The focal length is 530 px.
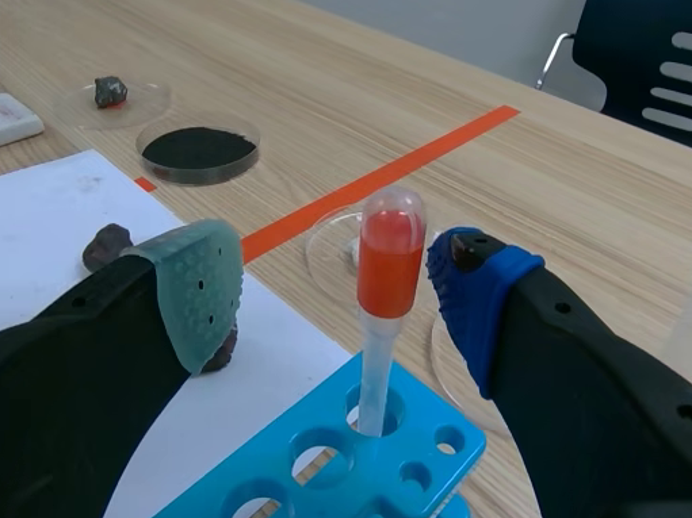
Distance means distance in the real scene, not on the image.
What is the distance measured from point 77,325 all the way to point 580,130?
0.475 m

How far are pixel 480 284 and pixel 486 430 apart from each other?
0.489 ft

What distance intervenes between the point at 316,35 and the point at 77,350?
0.593m

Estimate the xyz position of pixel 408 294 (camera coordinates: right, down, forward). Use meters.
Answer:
(0.013, 0.007, 0.106)

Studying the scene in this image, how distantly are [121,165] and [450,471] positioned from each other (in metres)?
0.333

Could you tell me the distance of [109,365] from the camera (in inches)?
3.91

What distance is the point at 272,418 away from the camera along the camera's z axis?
24.1 centimetres

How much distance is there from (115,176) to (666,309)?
1.210 feet

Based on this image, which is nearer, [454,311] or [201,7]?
[454,311]

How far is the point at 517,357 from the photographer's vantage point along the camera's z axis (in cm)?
10.5

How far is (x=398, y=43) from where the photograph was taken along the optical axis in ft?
2.005

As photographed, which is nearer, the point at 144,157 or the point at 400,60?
the point at 144,157

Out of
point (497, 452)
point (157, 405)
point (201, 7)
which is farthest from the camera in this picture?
point (201, 7)

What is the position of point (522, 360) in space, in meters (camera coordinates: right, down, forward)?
(0.035, 0.020, 0.103)

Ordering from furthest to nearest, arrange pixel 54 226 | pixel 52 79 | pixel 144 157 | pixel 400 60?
pixel 400 60, pixel 52 79, pixel 144 157, pixel 54 226

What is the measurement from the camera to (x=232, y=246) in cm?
13.9

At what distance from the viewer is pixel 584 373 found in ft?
0.273

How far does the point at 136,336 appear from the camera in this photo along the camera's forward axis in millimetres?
107

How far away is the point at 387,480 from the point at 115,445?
7.4 centimetres

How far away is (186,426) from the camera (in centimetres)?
23.7

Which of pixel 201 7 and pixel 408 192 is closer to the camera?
pixel 408 192

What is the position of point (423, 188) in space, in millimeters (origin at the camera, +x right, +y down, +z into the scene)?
(57, -52, 383)

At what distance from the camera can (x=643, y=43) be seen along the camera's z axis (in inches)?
36.11
